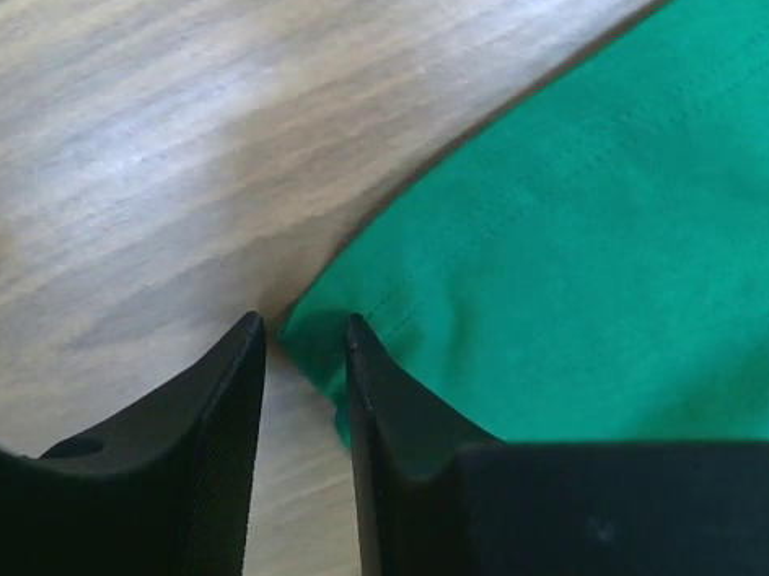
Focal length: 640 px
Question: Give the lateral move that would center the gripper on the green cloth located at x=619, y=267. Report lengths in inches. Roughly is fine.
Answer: Right by 3 in.

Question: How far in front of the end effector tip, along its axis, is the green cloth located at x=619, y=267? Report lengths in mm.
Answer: 11 mm.

